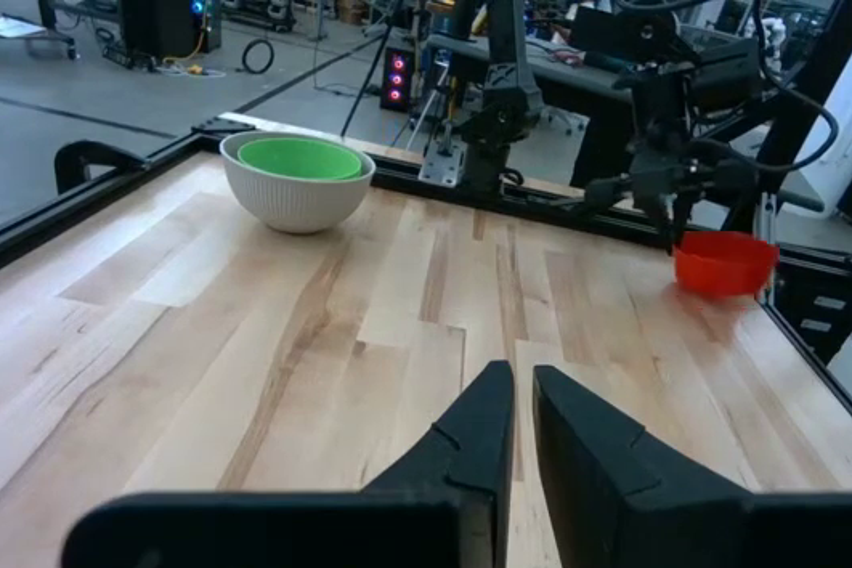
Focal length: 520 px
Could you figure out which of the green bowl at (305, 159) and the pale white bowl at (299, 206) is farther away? The green bowl
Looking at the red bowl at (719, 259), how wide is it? 112 millimeters
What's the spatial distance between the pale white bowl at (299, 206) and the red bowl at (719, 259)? 490 millimeters
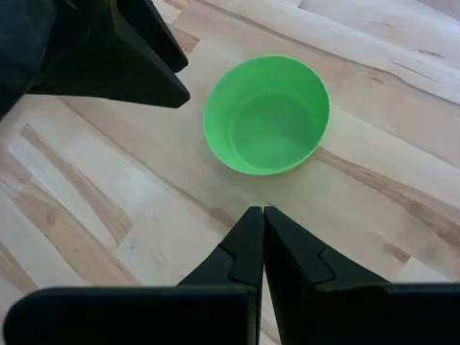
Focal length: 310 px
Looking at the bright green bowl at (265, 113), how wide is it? 121 millimeters
